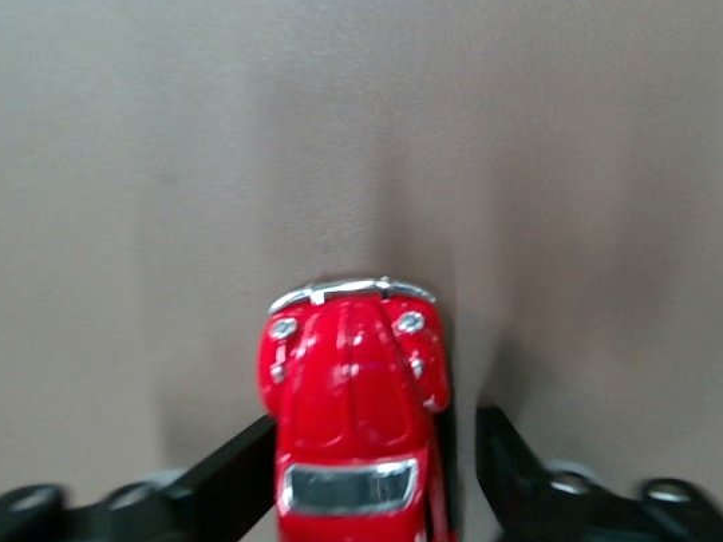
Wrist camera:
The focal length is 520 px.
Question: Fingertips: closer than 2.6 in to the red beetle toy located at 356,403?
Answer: Yes

